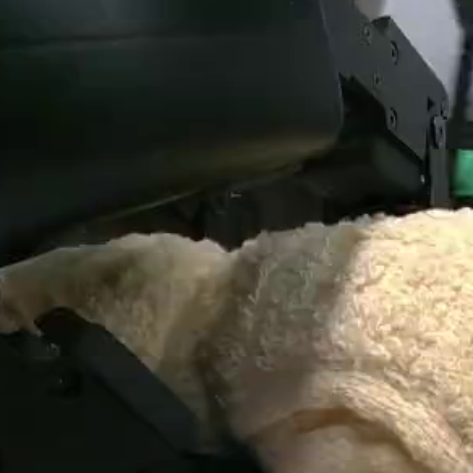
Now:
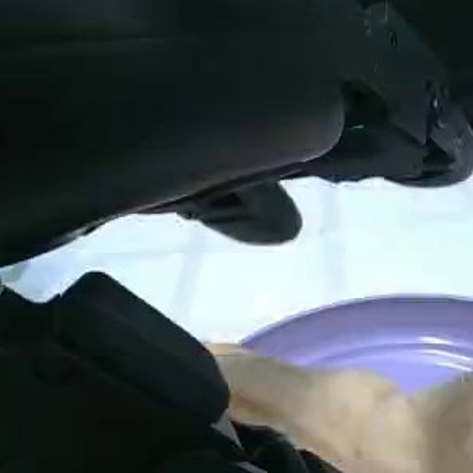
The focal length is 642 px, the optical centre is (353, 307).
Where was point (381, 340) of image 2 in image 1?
out of view
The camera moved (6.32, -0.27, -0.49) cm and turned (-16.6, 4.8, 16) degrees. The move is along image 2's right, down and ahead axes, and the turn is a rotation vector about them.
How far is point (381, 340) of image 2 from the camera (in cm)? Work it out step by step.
In image 1: out of view, so can't triangulate
Estimated depth ≈ 30.0 cm
